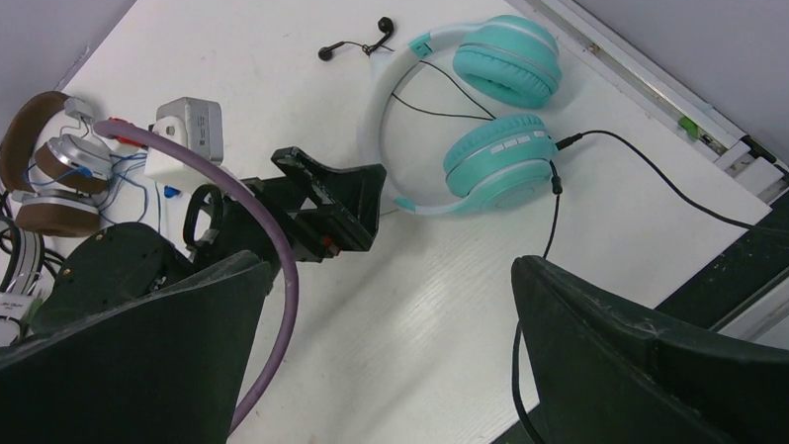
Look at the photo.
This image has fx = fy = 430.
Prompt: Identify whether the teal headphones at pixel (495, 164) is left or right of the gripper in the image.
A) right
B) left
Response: A

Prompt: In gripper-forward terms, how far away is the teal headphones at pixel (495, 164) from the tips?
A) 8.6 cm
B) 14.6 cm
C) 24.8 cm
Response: B

